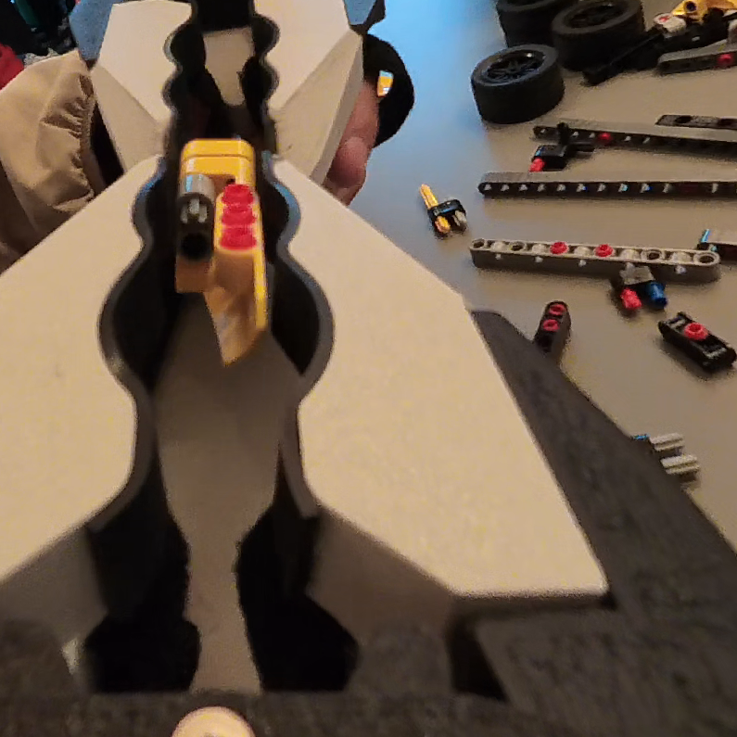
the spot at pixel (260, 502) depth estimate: 266 millimetres
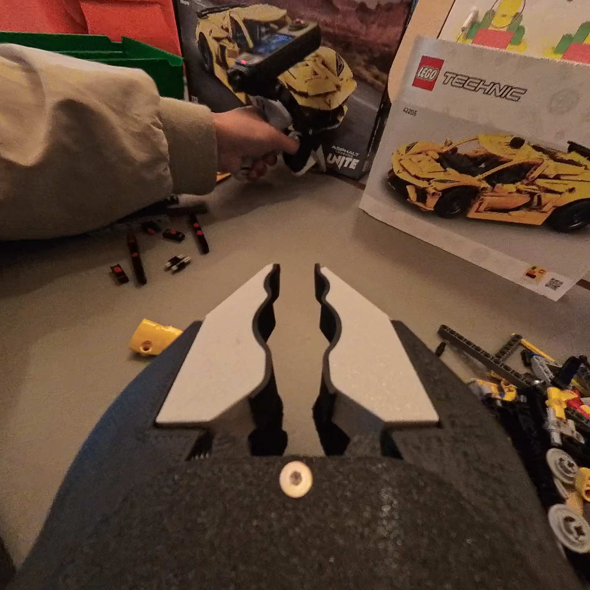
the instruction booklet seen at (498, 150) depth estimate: 273 millimetres
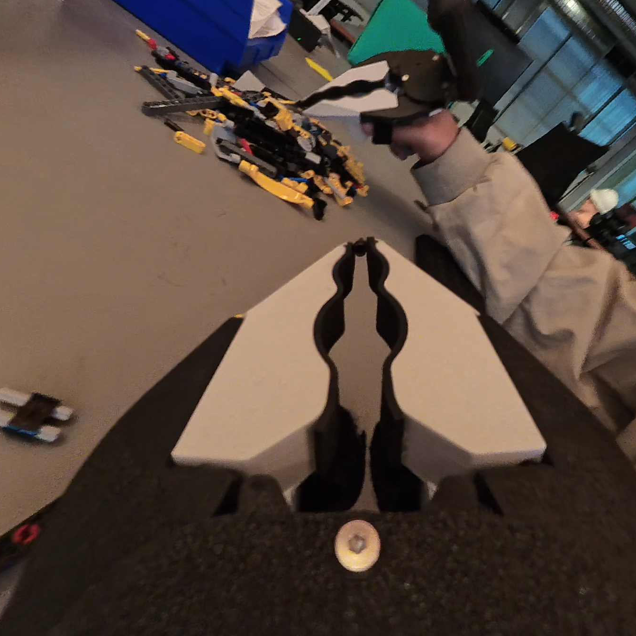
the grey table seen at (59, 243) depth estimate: 209 millimetres
